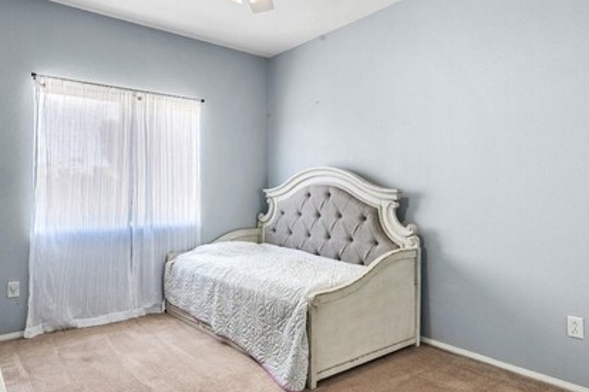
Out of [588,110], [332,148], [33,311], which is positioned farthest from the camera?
[332,148]

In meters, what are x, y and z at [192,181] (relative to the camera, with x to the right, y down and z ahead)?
(-0.96, -0.14, 3.80)

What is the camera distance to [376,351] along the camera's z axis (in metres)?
2.62

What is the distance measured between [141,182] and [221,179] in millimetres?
823

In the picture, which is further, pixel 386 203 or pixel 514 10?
pixel 386 203

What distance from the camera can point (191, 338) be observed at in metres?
2.97

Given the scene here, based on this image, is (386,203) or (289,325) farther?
(386,203)

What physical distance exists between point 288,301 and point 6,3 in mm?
2861

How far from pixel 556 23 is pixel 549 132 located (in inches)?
24.0

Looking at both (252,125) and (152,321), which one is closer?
(152,321)

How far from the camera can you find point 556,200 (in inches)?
93.2

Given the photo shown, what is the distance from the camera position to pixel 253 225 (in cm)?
428

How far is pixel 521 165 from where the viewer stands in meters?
2.51

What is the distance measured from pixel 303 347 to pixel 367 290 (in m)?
0.55

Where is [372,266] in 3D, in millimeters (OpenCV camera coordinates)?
(473, 435, 2562)

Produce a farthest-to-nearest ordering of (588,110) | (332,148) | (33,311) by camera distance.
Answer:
1. (332,148)
2. (33,311)
3. (588,110)

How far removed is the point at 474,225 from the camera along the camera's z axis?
8.98ft

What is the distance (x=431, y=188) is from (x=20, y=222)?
2.97 m

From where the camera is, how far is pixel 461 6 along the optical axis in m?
2.79

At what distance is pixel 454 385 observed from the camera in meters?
2.34

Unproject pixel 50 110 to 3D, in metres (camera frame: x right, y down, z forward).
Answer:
(-1.82, -0.64, 2.98)

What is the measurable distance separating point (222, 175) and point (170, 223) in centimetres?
73

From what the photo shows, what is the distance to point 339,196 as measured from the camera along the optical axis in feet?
11.0
